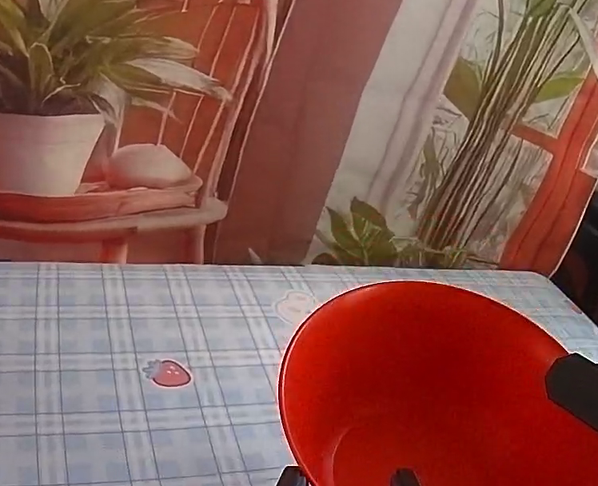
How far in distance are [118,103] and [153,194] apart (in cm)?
11.2

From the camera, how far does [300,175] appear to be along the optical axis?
67.4 cm

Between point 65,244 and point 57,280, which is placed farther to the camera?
point 65,244

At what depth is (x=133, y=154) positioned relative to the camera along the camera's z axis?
585 mm

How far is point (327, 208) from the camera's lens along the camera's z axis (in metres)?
0.711

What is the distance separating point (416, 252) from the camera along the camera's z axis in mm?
792

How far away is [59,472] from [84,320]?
131mm

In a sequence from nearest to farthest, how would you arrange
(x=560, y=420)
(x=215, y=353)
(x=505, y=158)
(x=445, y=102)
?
(x=560, y=420) < (x=215, y=353) < (x=445, y=102) < (x=505, y=158)

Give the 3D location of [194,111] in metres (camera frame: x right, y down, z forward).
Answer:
(-0.104, -0.133, 0.583)

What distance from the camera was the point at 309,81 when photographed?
1.984ft

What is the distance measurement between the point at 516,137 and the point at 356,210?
0.739ft

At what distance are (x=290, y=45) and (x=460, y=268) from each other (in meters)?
0.415

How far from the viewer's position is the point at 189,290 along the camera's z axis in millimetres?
466

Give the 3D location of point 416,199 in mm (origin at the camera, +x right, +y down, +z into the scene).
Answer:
(145, -56, 741)

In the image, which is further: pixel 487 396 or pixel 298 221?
pixel 298 221

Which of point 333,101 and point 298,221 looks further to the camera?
point 298,221

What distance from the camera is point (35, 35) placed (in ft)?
1.569

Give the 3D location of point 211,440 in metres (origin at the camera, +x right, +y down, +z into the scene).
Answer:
(-0.054, 0.117, 0.344)

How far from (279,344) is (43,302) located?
0.585ft

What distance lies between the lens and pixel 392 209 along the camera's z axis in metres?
0.740

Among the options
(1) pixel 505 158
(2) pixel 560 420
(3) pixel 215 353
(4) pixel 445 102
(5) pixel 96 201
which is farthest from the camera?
(1) pixel 505 158

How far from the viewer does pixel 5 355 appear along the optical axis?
354mm

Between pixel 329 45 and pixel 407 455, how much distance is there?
1.584 ft
